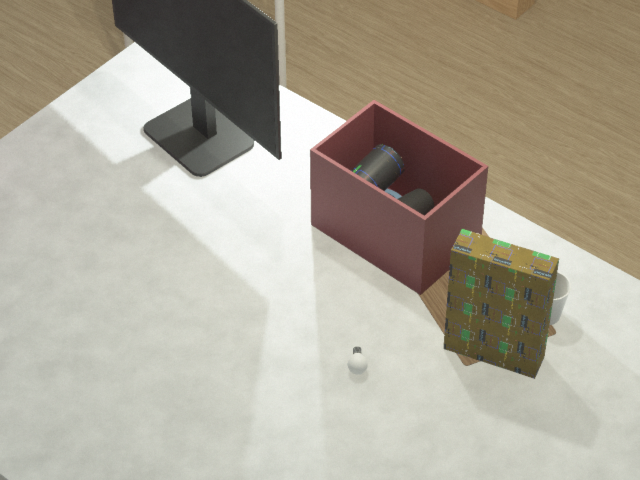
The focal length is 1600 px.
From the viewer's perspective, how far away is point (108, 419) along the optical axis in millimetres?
3041

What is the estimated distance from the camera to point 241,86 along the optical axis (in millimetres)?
3287

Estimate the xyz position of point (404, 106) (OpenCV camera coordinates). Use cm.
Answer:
(25.9, -40.9, 490.0)

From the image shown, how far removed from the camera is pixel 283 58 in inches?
190.81

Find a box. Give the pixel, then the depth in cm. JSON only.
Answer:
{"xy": [499, 302], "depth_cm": 298.8}

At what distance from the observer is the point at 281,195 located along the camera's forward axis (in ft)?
11.32

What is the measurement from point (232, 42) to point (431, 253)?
22.98 inches

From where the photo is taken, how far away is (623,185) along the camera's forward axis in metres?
4.66

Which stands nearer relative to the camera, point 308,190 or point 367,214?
point 367,214

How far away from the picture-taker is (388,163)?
327.4 centimetres

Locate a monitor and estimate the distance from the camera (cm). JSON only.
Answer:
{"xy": [216, 75], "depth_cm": 335.1}

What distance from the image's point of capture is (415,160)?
10.941ft

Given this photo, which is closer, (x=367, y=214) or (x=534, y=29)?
(x=367, y=214)

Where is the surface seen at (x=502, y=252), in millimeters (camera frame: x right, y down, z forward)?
(335, 23, 2938)

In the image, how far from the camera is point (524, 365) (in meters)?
3.08

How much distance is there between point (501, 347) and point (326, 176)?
1.649 feet

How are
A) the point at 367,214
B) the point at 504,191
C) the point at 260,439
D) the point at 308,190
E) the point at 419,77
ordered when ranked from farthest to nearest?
the point at 419,77 > the point at 504,191 > the point at 308,190 > the point at 367,214 > the point at 260,439

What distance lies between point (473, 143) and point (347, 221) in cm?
157.7

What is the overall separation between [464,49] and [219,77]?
1882 mm
